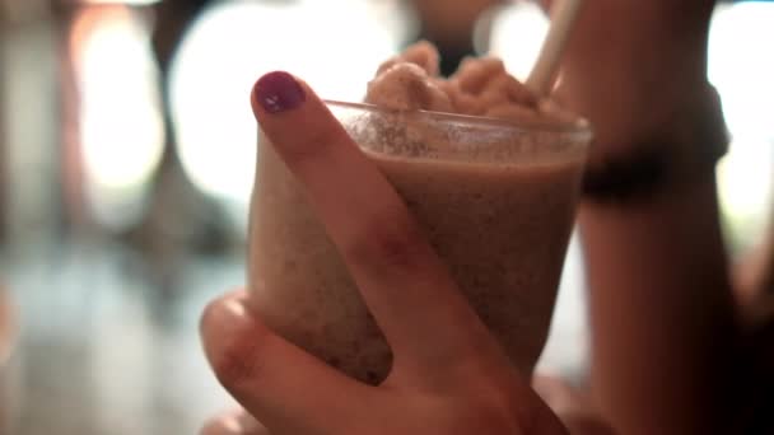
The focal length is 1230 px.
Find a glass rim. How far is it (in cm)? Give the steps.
Location: (522, 127)
Endpoints: (323, 102), (591, 132)
Size in the image = √((591 - 323)² + (132 - 102)²) = 270 px
Physical size ≈ 6.9 cm
Depth = focal length · physical size / size in the image = 1230 · 6.9 / 270 = 31.4 cm
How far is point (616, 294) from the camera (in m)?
0.457
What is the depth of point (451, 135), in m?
0.295
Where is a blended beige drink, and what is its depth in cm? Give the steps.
Location: (453, 206)
Endpoints: (255, 305), (586, 127)
Size in the image = √((586 - 255)² + (305 - 127)²) = 376 px
Physical size ≈ 9.2 cm
Depth = focal length · physical size / size in the image = 1230 · 9.2 / 376 = 30.1 cm
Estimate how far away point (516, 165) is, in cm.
30.1
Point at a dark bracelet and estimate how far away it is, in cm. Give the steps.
Location: (661, 160)
Endpoints: (584, 199), (724, 129)
Size in the image = √((724 - 584)² + (199 - 129)²) = 157 px
Physical size ≈ 5.2 cm
Depth = focal length · physical size / size in the image = 1230 · 5.2 / 157 = 40.7 cm
